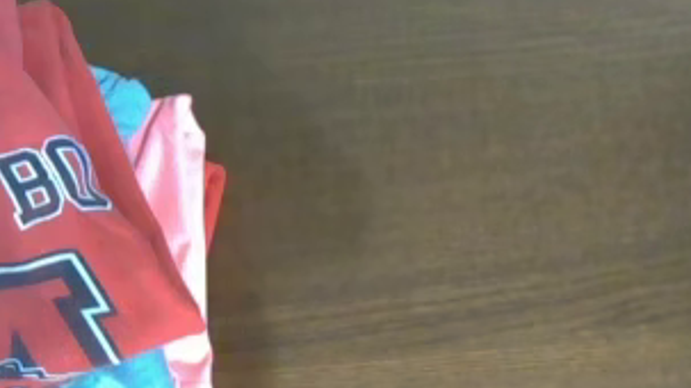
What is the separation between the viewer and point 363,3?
1.665 ft

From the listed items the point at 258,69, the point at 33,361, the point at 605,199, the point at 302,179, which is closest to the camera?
the point at 33,361

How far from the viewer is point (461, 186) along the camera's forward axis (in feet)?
1.410

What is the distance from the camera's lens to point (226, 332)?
1.349 feet

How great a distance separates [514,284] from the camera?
0.395 m

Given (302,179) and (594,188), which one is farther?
(302,179)

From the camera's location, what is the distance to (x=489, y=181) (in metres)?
0.428

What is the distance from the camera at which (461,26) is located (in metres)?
0.486

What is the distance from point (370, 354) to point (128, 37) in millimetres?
281

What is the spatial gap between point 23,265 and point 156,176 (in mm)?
128

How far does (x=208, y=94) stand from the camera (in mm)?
493

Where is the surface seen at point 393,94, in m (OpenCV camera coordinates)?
(0.031, -0.061, 0.469)

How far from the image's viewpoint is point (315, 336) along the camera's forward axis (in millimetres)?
400

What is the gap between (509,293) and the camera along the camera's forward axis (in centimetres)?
39.3

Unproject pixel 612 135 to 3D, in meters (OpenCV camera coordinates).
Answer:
(0.158, -0.034, 0.429)

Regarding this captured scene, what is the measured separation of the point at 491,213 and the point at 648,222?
8.8 cm

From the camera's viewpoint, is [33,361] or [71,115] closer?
[33,361]

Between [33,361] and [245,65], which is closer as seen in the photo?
[33,361]

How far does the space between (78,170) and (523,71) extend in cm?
26.6

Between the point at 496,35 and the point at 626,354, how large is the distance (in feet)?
0.723

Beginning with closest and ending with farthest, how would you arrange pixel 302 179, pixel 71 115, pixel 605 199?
pixel 71 115 → pixel 605 199 → pixel 302 179

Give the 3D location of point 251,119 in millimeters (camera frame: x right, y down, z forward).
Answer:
(-56, -45, 477)

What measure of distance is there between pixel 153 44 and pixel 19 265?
0.251m
